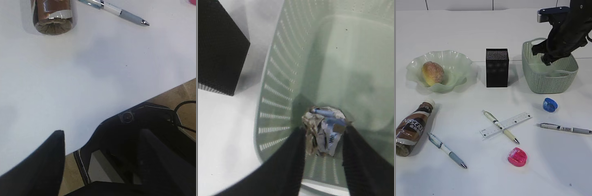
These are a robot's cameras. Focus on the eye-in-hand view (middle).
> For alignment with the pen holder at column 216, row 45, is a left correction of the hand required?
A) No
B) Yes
B)
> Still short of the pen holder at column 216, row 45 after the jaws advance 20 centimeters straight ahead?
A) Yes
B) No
B)
